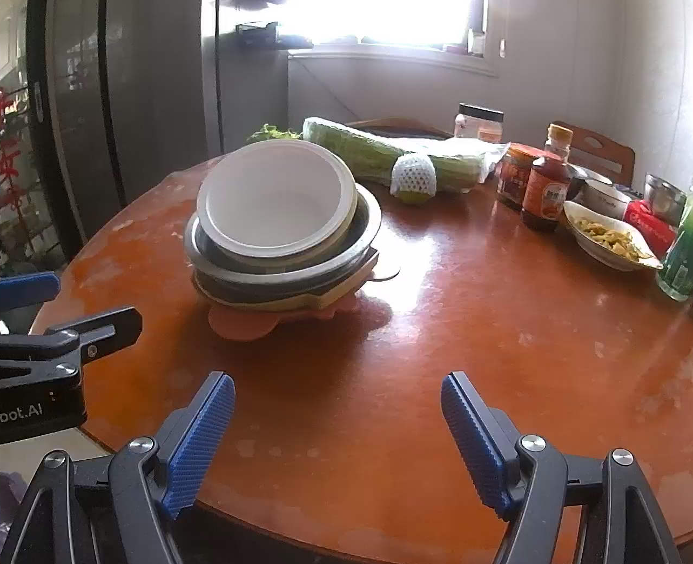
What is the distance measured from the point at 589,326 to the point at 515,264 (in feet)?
0.37

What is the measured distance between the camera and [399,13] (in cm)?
112.7

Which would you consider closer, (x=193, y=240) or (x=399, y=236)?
(x=193, y=240)

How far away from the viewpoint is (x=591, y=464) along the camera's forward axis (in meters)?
0.06

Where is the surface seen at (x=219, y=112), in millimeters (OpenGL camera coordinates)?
(-395, 534, -896)

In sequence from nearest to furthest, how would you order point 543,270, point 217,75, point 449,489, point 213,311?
1. point 449,489
2. point 213,311
3. point 543,270
4. point 217,75

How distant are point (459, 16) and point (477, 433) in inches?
64.92

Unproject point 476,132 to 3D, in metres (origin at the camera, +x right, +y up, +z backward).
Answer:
(0.249, 0.286, -0.559)

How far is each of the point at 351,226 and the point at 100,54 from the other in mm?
1294

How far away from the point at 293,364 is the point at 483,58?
4.795ft

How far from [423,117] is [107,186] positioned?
137.4cm

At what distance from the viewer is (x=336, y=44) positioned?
118.7 centimetres

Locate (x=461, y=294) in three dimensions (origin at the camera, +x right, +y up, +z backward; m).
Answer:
(0.103, -0.011, -0.288)

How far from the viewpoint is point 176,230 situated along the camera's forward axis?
0.36 metres

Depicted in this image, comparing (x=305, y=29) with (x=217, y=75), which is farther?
(x=305, y=29)

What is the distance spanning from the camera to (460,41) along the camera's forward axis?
113.2 centimetres

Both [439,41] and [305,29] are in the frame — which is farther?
[439,41]

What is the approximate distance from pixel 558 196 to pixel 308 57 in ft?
4.30

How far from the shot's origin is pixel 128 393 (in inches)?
7.09

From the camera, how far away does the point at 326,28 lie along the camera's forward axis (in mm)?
1190

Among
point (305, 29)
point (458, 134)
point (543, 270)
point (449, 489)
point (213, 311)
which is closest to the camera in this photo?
point (449, 489)

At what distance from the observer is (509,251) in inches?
14.13

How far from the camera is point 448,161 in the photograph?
0.43 metres
